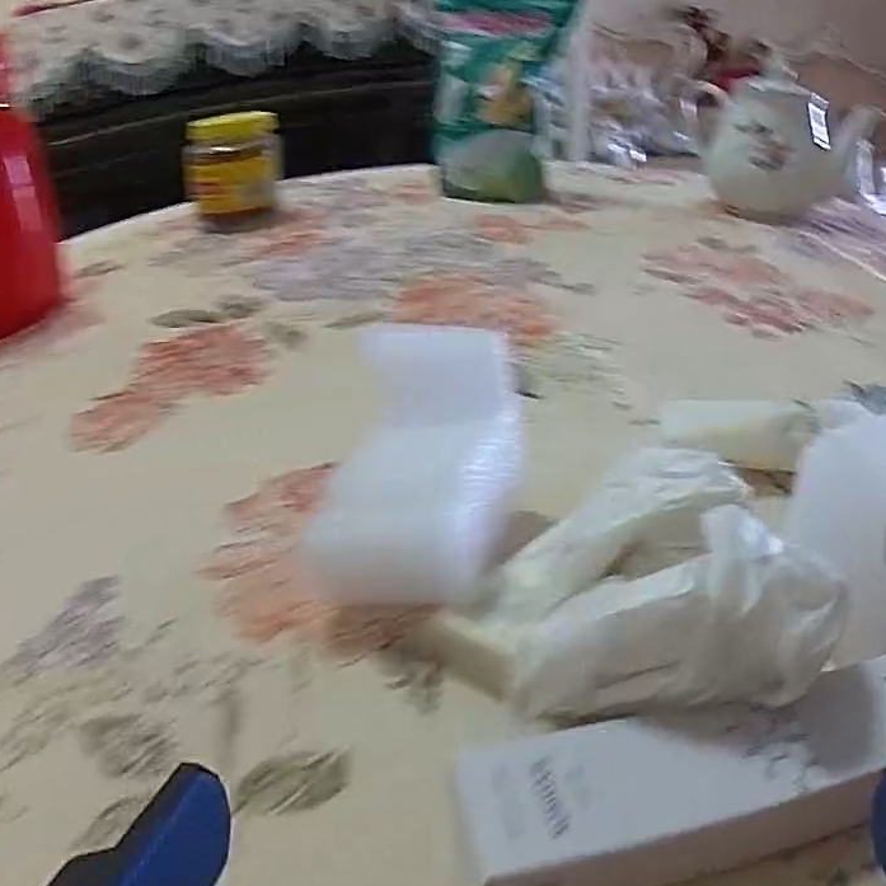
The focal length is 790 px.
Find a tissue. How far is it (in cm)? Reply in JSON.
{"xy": [742, 624], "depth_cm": 16.8}
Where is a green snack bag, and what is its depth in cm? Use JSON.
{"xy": [502, 28], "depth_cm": 63.6}
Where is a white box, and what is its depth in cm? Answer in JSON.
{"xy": [572, 819], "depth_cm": 15.4}
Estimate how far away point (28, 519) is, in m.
0.275
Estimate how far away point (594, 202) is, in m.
0.728
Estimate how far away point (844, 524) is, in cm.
21.1
